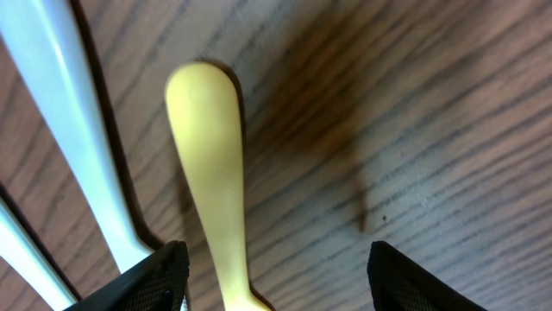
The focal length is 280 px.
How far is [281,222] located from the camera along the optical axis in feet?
0.347

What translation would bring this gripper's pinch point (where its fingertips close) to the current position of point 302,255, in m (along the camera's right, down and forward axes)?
(0.012, 0.005, 0.016)

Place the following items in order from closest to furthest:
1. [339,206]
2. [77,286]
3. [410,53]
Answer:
[410,53]
[339,206]
[77,286]

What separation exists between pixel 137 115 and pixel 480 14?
4.19 inches

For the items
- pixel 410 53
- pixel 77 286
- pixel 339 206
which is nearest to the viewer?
pixel 410 53

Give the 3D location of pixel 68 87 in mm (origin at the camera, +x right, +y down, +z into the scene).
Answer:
(-65, -21, 88)

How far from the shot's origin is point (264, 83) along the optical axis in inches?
3.41

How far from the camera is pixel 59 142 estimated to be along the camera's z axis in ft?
0.309

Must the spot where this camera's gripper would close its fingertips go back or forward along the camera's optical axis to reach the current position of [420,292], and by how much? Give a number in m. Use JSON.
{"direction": "back", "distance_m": 0.033}

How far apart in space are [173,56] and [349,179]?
70mm

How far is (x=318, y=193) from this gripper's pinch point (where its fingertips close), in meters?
0.027

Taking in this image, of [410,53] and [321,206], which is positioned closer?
[410,53]

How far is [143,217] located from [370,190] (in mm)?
87

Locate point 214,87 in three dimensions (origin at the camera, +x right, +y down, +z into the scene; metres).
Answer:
(-0.018, -0.020, 0.085)

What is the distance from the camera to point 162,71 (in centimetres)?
8.8

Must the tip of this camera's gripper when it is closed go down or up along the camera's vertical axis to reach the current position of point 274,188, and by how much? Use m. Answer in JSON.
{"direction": "up", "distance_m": 0.023}

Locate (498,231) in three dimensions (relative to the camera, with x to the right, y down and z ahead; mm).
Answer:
(81, 28, 99)

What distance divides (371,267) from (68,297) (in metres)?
0.139

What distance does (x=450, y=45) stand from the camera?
78mm

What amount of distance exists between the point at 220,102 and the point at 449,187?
8.1 cm

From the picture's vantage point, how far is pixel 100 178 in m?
0.101

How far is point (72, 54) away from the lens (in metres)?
0.085

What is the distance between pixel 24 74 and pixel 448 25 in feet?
0.413

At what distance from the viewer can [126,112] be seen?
0.094m

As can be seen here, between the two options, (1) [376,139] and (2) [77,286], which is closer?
(1) [376,139]

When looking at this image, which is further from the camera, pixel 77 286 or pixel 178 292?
pixel 77 286

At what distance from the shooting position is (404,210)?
99 mm
